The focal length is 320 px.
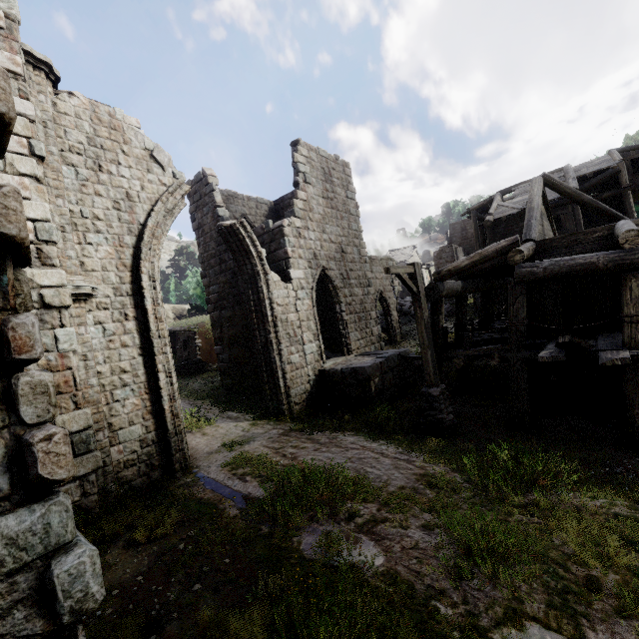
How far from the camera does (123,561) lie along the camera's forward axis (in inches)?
209

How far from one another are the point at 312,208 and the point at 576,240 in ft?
30.6

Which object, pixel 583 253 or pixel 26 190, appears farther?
pixel 583 253

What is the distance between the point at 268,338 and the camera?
35.4ft

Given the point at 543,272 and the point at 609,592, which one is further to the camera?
the point at 543,272

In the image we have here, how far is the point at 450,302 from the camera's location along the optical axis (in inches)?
1216

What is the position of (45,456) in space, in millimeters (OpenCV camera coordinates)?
(-1811, 907, 2111)

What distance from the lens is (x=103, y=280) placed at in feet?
24.0

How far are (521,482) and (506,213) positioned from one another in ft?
68.7

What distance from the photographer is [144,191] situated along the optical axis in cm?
834

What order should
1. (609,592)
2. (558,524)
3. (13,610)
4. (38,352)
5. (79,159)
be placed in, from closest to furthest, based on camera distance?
1. (13,610)
2. (38,352)
3. (609,592)
4. (558,524)
5. (79,159)

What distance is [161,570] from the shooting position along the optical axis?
505 centimetres

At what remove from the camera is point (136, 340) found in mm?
7664

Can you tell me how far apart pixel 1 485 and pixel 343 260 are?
45.8 ft

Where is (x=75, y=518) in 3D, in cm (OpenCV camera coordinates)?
(-444, 362, 580)

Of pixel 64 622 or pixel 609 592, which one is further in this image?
pixel 609 592

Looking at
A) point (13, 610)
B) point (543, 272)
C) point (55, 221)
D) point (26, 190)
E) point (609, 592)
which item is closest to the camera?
point (13, 610)

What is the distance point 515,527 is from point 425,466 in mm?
2239

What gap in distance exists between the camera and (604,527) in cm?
489

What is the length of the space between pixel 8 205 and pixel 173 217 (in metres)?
7.60

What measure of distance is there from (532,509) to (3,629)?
6.55 m

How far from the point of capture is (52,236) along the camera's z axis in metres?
6.31

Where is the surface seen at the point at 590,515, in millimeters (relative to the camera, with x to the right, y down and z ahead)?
(4365, 3159, 5145)
